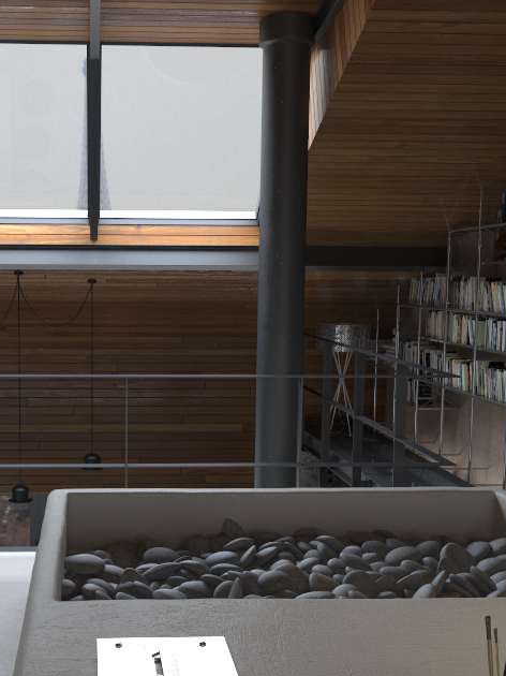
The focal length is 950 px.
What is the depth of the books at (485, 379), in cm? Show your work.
Opposite edges: (488, 361), (488, 398)
True size ≈ 25.9 cm
Size in pixels = 398 - 361 = 37 px
Depth = focal length × true size / size in pixels = 950 × 25.9 / 37 = 665.0 cm
